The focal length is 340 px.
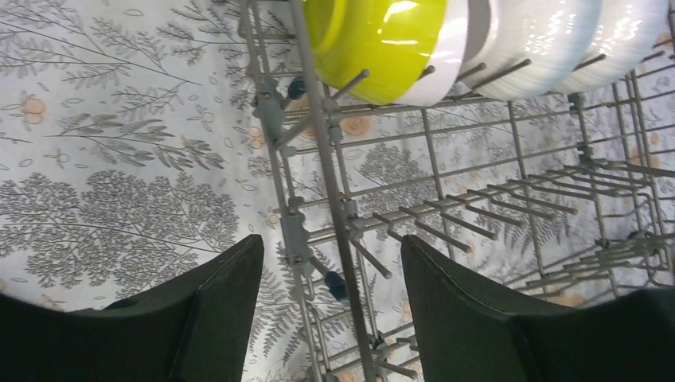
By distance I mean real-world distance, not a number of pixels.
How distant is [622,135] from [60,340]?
616mm

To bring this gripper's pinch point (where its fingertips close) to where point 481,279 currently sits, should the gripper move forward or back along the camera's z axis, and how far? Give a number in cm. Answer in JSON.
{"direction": "back", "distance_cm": 5.6}

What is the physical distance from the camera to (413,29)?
0.181 metres

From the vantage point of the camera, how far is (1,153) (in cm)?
21.4

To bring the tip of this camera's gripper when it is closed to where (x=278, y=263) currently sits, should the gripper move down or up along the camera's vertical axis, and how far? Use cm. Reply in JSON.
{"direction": "down", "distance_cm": 3.7}

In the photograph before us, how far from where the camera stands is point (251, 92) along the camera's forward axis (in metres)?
0.277

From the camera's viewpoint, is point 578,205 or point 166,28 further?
point 578,205

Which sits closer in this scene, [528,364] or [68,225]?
[528,364]

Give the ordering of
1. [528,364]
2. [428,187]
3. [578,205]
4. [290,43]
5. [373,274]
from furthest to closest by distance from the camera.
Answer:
1. [578,205]
2. [428,187]
3. [373,274]
4. [290,43]
5. [528,364]

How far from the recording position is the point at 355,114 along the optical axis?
308 millimetres

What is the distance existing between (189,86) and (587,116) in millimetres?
482

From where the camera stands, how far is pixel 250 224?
0.273m

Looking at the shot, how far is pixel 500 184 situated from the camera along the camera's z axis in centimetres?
38.2

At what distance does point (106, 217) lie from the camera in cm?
23.5

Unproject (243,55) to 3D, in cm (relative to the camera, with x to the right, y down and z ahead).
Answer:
(-7.8, -11.3, 27.5)

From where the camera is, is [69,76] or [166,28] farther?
[166,28]

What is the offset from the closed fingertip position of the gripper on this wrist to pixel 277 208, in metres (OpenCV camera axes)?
(-0.048, -0.007, 0.132)

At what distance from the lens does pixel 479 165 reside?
0.368 meters

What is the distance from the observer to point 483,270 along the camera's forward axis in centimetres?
36.8

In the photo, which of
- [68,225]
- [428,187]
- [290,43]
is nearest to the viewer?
[68,225]

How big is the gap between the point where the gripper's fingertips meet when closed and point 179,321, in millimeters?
85

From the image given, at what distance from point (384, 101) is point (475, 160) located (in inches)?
7.36

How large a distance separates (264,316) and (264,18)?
0.245 m

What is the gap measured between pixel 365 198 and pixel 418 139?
0.083m

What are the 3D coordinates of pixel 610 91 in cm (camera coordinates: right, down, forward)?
(37.7, -14.4, 47.0)

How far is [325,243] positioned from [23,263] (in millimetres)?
207

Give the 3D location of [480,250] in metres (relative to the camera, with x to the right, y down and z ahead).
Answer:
(0.152, 0.060, 0.366)
